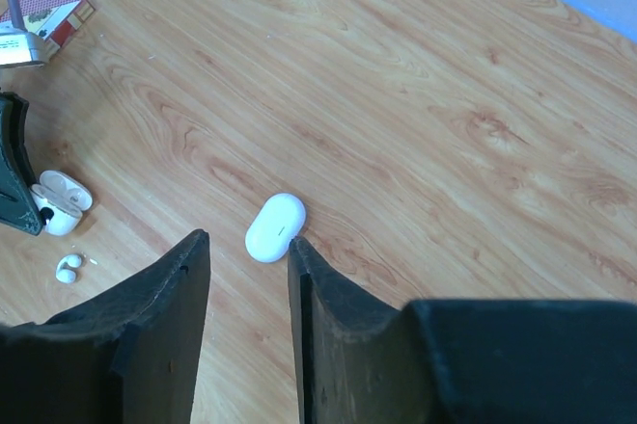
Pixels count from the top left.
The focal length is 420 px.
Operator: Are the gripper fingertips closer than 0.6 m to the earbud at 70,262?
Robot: Yep.
